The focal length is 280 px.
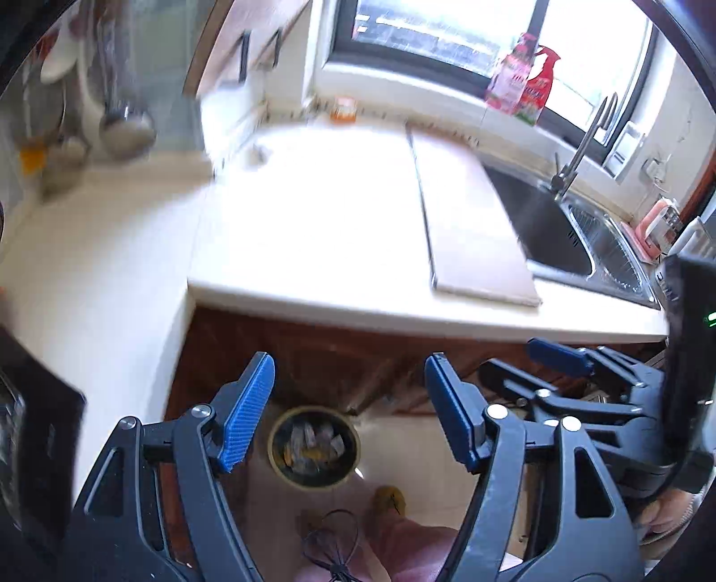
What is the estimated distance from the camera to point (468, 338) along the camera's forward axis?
0.328 m

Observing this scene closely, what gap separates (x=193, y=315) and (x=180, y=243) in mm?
86

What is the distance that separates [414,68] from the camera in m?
0.622

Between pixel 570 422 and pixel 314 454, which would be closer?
pixel 570 422

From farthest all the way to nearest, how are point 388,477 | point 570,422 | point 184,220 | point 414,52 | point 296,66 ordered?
1. point 388,477
2. point 414,52
3. point 296,66
4. point 184,220
5. point 570,422

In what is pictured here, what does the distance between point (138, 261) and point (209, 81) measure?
227 millimetres

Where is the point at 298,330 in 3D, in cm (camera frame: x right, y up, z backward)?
(-6.3, -5.1, -31.7)

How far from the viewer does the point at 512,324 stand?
320mm

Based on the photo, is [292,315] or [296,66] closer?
[292,315]

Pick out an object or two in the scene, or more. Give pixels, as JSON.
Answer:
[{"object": "steel sink", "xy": [560, 233]}, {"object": "cutting board", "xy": [470, 223]}, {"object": "faucet", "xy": [582, 147]}, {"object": "round cream-rimmed trash bin", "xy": [274, 444]}, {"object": "white countertop", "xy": [313, 215]}]

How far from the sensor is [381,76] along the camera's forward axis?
1.732 feet

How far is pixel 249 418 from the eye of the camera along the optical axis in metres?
0.086

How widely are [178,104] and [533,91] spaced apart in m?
0.854

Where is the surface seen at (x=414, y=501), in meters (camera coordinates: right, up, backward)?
(0.232, -0.791, -0.773)

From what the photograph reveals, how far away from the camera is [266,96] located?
1.535ft

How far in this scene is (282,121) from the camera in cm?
50.0

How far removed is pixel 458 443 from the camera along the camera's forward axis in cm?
7.4

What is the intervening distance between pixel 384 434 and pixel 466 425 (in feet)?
3.168
